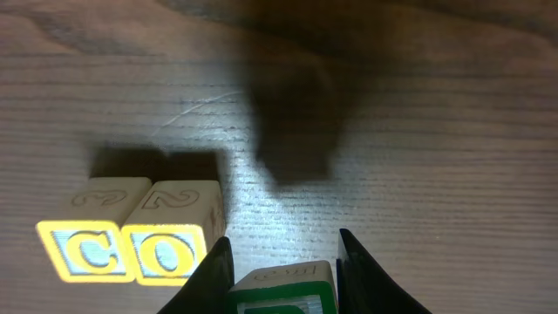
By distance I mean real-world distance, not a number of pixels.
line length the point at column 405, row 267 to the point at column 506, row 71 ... 0.098 m
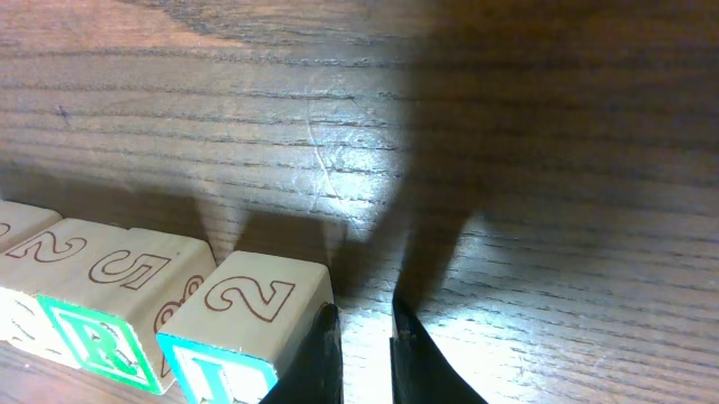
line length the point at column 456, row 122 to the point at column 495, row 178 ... 0.013 m
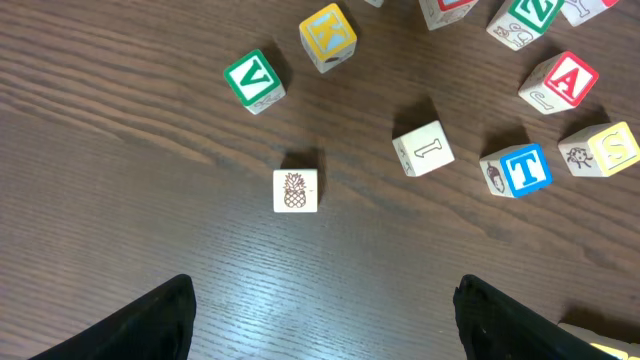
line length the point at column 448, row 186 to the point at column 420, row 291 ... 0.086 m
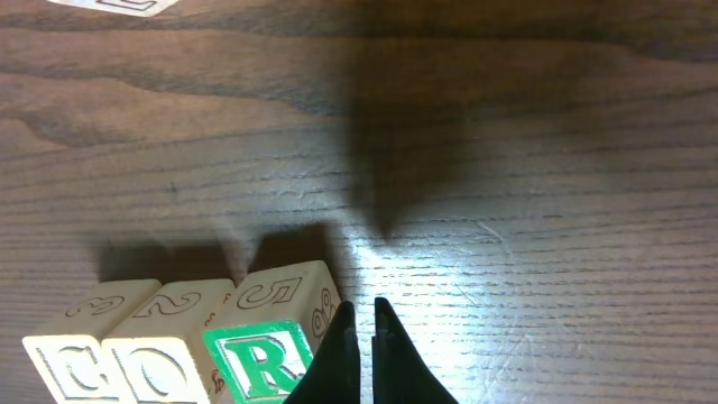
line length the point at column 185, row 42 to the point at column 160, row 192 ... 0.049 m
